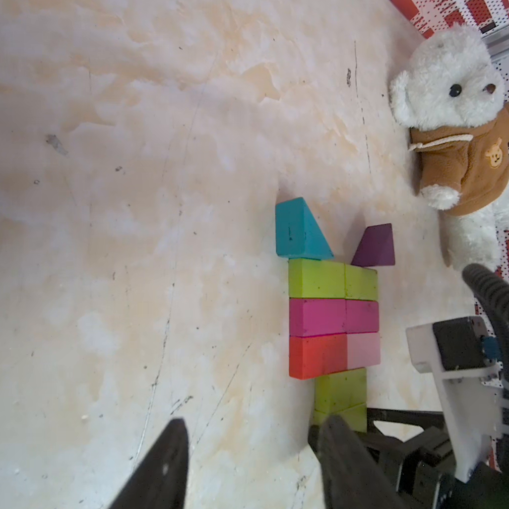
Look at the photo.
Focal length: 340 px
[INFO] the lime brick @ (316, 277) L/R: Right.
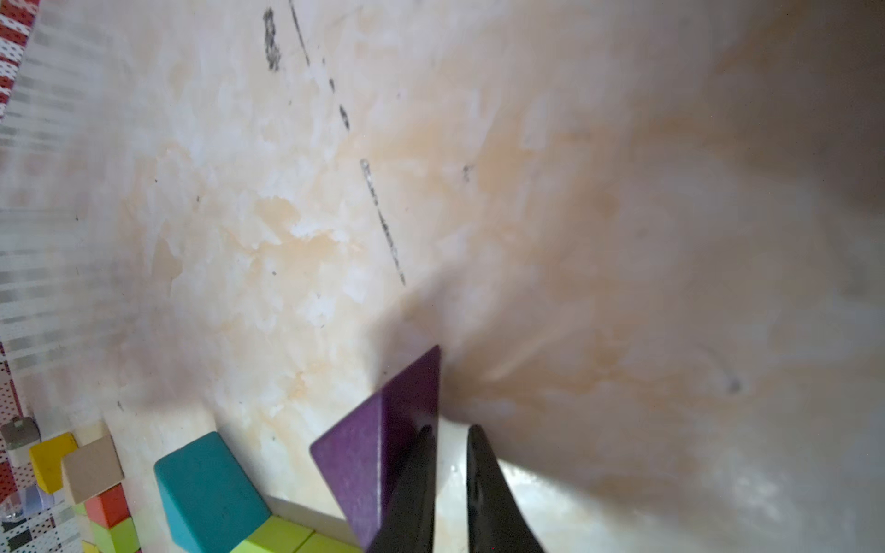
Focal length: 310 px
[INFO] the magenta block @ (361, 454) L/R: Left.
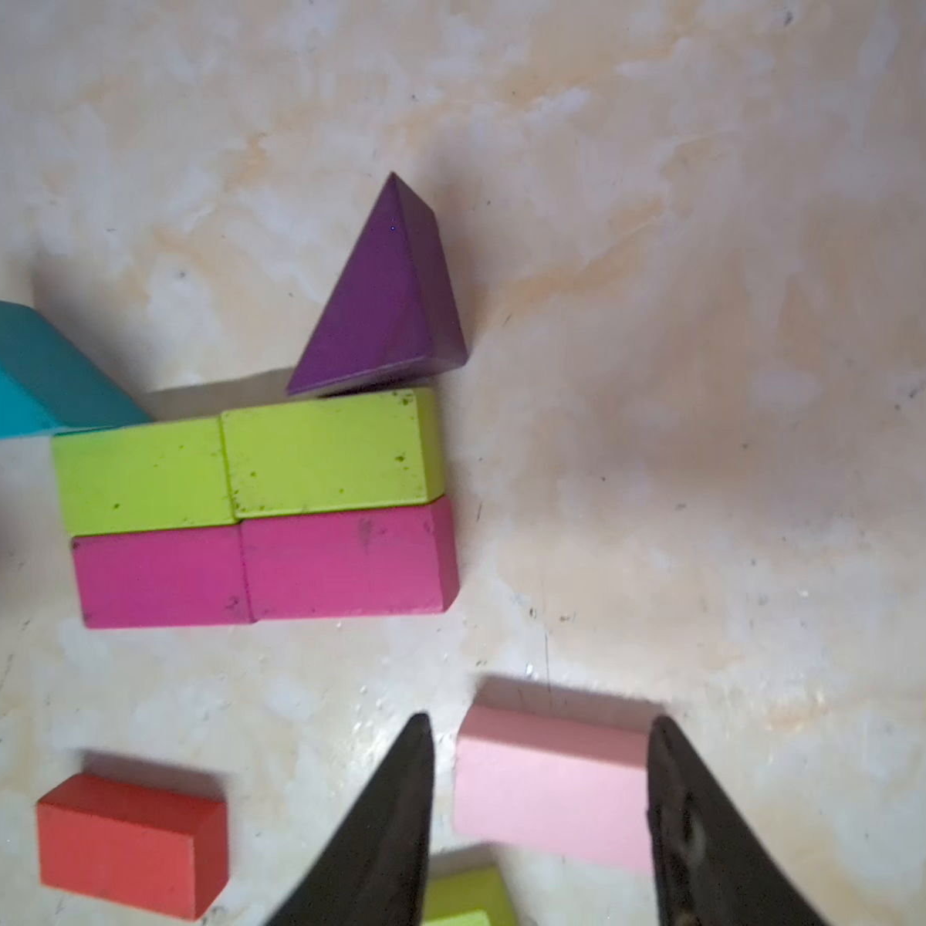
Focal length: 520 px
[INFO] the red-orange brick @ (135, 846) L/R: Left.
